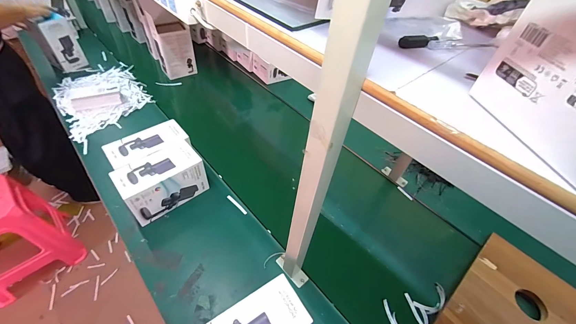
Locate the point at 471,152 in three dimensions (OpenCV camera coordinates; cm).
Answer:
(17.5, -0.9, 24.8)

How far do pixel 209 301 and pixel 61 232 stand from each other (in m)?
1.135

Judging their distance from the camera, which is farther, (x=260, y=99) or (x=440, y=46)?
(x=260, y=99)

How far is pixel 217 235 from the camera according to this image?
2.627ft

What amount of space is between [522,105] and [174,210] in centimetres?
86.8

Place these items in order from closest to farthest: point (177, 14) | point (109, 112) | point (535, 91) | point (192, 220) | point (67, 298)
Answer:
point (535, 91)
point (177, 14)
point (192, 220)
point (109, 112)
point (67, 298)

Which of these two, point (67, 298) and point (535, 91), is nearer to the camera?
point (535, 91)

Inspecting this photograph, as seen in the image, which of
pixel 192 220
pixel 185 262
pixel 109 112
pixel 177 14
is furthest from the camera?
pixel 109 112

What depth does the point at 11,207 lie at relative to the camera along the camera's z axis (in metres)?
1.085

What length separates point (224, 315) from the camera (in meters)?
0.531

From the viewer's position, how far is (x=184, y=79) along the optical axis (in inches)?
54.18

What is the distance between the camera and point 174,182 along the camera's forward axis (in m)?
0.770

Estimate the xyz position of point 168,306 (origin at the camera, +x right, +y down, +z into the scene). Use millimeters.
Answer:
(-301, 363, 657)

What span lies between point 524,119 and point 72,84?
1.573m

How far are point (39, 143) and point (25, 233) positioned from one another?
17.87 inches

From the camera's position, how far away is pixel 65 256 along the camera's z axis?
4.393 ft

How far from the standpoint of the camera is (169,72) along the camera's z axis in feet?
4.237

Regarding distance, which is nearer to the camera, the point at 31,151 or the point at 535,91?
the point at 535,91

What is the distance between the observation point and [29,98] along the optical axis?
118.6 centimetres

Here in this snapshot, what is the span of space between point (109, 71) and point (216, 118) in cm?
56.0

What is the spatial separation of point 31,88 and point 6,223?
59.7 cm

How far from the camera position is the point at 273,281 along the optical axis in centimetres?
58.4

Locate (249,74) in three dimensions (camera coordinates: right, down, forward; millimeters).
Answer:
(-211, -477, 1430)
